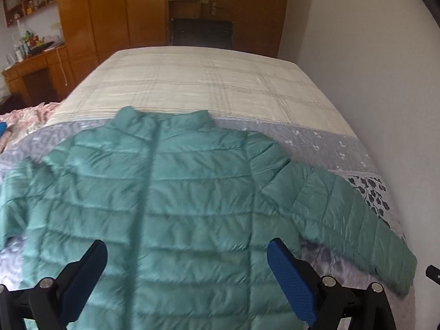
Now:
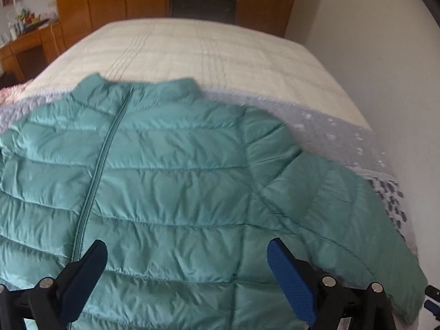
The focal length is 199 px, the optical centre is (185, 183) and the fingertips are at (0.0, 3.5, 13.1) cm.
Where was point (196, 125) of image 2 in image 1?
[213, 148]
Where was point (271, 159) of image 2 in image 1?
[267, 169]
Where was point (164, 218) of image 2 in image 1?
[199, 211]
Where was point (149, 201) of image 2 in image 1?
[188, 201]
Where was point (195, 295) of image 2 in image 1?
[224, 258]
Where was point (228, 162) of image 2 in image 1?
[238, 172]
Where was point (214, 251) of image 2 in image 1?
[234, 229]
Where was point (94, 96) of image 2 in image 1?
[131, 126]
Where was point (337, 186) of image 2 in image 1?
[317, 184]
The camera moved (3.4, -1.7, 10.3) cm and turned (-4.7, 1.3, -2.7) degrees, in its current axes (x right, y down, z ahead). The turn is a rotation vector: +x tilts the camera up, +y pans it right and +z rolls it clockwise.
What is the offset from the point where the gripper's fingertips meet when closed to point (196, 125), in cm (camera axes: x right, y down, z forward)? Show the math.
Match in image 1: (213, 148)
Lens distortion: too large to triangulate
Depth by eye ≈ 24.3 cm
Right of the camera ≈ 1.3 cm
Down from the camera ≈ -7.3 cm
Offset = (right, down, depth) - fingertips = (1.3, -7.3, 24.3) - (0.0, 3.5, 13.1) = (1.3, -10.8, 11.2) cm
Between the fingers? no
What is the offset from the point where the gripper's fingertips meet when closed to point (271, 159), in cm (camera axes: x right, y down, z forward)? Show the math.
Match in image 1: (267, 169)
Lens distortion: small
With the camera's turn undone = (267, 169) rotated by (4.7, -1.3, 2.7) degrees = (263, 156)
Shift in x = 263 - 271 = -8 px, too small to triangulate
Depth by eye ≈ 21.4 cm
Right of the camera ≈ 10.0 cm
Down from the camera ≈ -2.8 cm
Offset = (right, down, depth) - fingertips = (10.0, -2.8, 21.4) - (0.0, 3.5, 13.1) = (10.0, -6.3, 8.3) cm
Between the fingers? no
